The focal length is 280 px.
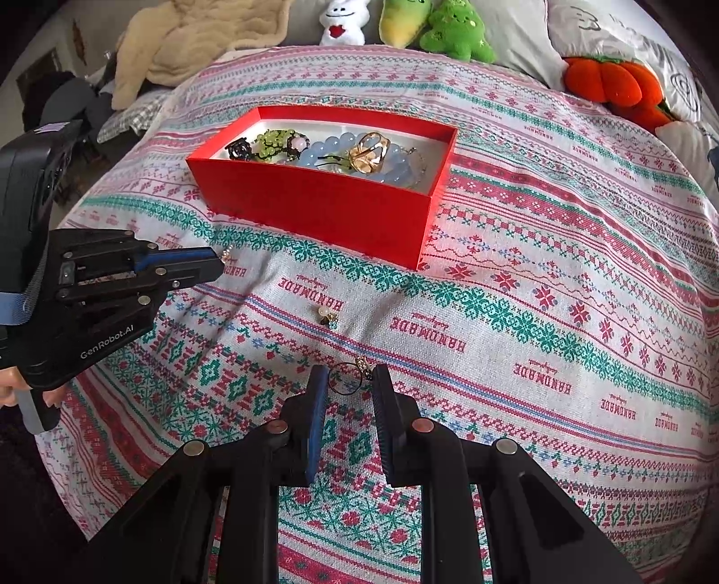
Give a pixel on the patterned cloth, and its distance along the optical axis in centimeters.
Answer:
[540,314], 13.4 centimeters

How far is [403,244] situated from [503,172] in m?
0.144

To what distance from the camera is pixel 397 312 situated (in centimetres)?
14.6

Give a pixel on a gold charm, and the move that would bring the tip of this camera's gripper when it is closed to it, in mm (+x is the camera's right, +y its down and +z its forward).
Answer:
[362, 366], offset (4, -5, 8)

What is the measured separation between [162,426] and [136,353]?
6.0 cm

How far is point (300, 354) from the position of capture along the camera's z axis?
0.145 m

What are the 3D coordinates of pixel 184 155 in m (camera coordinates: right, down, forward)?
(-0.197, -0.174, 0.246)

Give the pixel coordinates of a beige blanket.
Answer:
[197,39]

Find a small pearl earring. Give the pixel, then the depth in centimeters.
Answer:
(329, 314), 15.4 centimeters

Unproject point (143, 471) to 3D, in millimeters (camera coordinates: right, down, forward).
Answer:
(-117, 95, 99)

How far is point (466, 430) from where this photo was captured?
0.378 ft

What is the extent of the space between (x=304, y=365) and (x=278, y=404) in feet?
0.083

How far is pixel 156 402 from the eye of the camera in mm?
124

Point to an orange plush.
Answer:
(612, 85)

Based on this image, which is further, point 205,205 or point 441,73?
point 441,73

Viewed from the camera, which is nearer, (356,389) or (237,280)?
(356,389)

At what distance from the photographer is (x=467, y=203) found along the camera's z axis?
0.193 m

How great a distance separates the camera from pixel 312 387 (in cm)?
9.8

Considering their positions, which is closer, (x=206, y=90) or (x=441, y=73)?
(x=441, y=73)

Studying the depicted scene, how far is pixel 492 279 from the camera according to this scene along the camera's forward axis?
147 mm

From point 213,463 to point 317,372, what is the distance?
2.26 inches

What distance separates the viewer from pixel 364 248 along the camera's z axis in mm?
168
